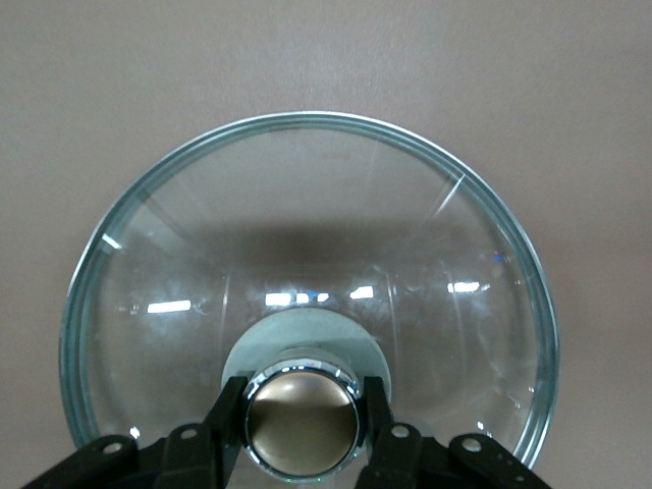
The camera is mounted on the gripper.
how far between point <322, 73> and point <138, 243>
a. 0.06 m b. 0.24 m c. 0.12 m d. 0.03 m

c

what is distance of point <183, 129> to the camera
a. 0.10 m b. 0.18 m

b

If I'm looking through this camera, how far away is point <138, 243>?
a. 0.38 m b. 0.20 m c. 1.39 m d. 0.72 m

b

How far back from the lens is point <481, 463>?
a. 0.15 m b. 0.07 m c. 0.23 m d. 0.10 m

d

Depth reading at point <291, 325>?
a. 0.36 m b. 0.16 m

b

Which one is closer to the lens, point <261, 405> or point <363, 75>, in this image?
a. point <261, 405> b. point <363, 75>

a

